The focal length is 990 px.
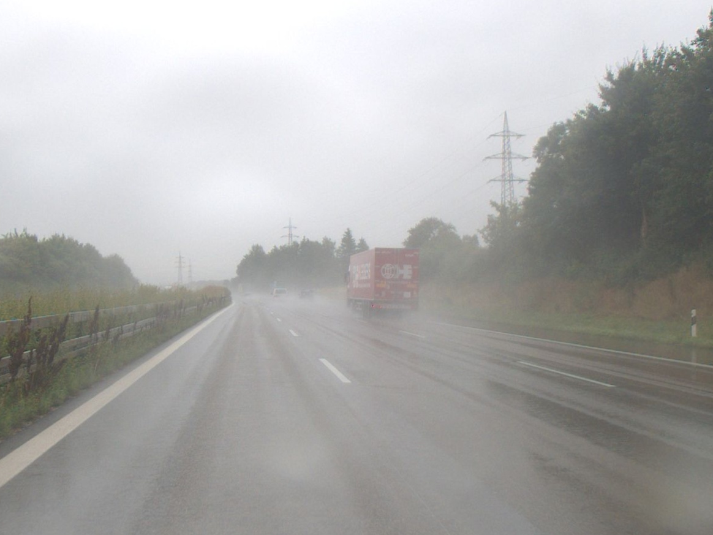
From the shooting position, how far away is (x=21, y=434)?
10.2 m

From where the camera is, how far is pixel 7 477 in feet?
26.1

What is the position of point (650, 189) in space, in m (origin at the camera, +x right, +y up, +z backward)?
(15.43, 3.91, -53.59)

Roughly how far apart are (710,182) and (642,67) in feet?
51.5

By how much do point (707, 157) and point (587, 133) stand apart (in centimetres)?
1079

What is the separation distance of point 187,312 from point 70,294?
2381 cm

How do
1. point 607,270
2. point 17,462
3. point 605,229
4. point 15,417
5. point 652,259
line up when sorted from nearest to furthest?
point 17,462
point 15,417
point 652,259
point 607,270
point 605,229

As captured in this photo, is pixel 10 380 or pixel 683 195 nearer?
pixel 10 380

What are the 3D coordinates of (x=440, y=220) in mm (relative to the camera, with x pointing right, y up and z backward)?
(4708, 2534, -56723)

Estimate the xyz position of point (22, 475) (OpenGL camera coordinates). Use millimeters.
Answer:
(-2812, -1669, -8112)

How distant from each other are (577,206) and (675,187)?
13.0m

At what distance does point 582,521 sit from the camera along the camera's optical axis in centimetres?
685

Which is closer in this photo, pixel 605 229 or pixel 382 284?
pixel 382 284

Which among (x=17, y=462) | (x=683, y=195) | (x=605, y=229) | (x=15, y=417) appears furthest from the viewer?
(x=605, y=229)

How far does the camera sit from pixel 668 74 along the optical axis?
47643 millimetres

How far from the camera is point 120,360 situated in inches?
779

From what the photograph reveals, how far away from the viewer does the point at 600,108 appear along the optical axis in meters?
55.4

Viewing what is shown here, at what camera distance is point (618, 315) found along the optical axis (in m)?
47.1

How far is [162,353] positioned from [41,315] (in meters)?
8.53

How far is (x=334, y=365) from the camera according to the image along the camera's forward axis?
20.7m

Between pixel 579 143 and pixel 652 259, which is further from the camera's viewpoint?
pixel 579 143

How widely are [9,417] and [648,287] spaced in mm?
39028

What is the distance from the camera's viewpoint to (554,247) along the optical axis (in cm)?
6908
